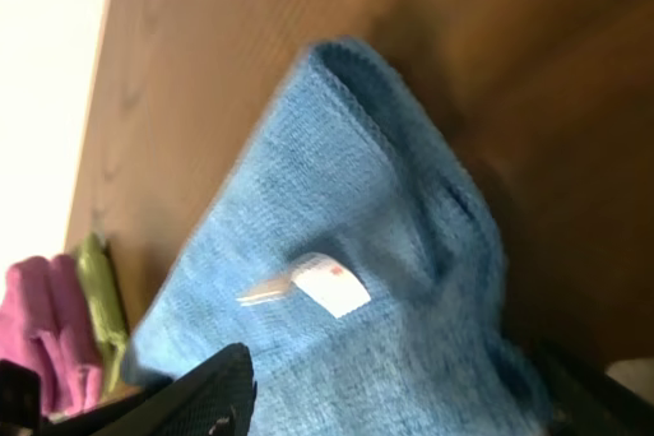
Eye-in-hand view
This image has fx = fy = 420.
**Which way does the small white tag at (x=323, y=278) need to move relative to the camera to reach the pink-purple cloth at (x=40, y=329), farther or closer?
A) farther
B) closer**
A

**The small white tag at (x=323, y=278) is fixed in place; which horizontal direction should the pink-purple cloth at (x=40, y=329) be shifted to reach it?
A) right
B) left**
A

